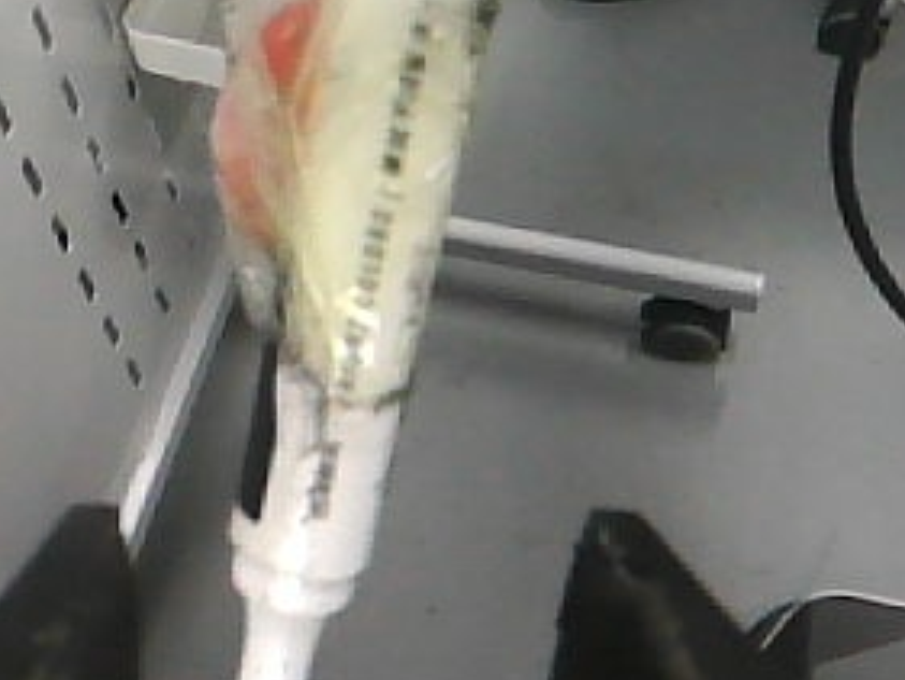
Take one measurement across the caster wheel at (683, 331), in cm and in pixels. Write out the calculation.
Actual span ≈ 6.4 cm
Endpoints: (643, 326), (729, 338)
Apparent span = √((729 - 643)² + (338 - 326)²) = 87 px
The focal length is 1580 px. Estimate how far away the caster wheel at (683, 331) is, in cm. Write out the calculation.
Distance = focal length · actual span / apparent span = 1580 · 6.4 / 87 = 116.2 cm
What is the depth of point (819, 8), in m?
1.402
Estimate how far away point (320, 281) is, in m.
0.140
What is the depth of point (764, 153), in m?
1.321
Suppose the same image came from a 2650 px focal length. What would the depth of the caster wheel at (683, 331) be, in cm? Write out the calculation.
Distance = focal length · actual span / apparent span = 2650 · 6.4 / 87 = 194.9 cm
